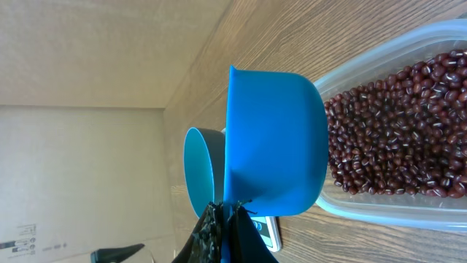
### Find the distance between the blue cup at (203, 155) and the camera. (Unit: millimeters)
The distance between the lens and the blue cup at (203, 155) is 500 millimeters.

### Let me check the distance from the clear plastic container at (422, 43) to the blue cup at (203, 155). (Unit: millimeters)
Going straight from the clear plastic container at (422, 43) to the blue cup at (203, 155) covers 412 millimeters.

